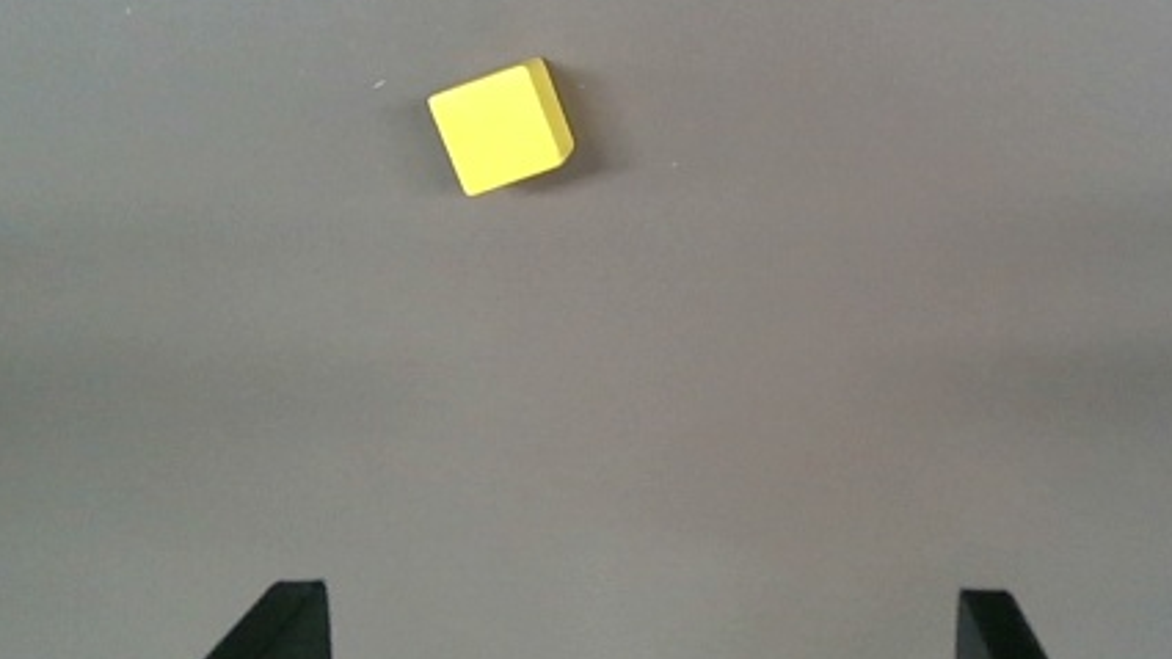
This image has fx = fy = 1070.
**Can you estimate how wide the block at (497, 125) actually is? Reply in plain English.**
My estimate is 2.3 in.

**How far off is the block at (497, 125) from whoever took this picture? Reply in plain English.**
Maybe 19.3 in.

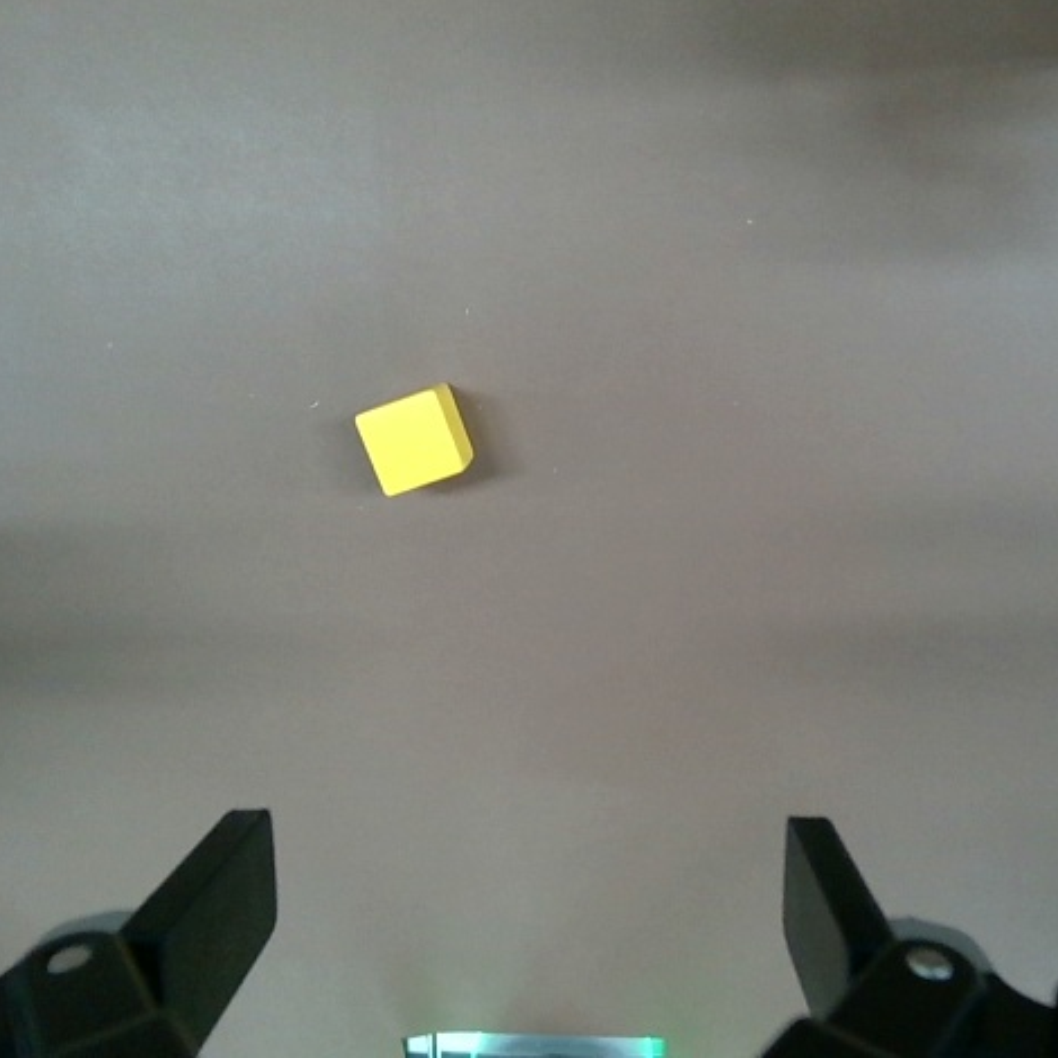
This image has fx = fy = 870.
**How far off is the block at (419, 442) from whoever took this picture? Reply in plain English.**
Maybe 19.4 in.

